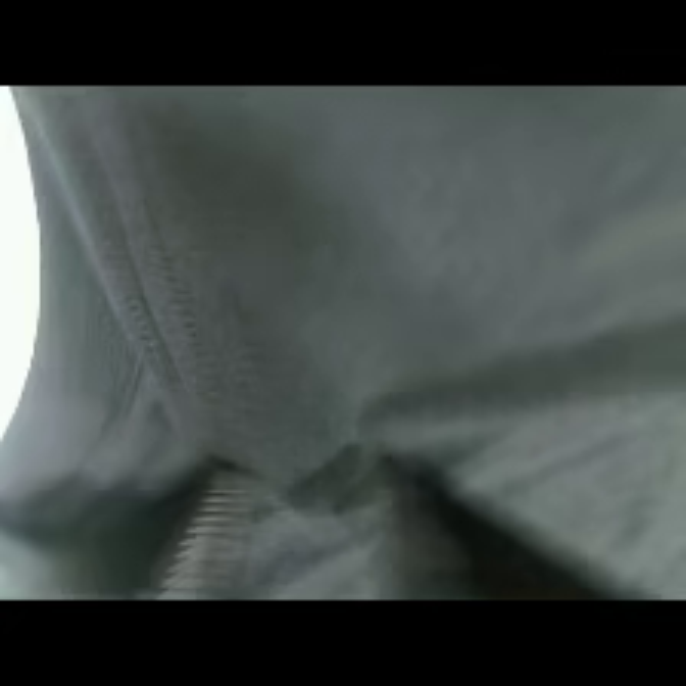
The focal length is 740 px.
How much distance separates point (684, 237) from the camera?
20.6cm

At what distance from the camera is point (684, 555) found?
0.33 m
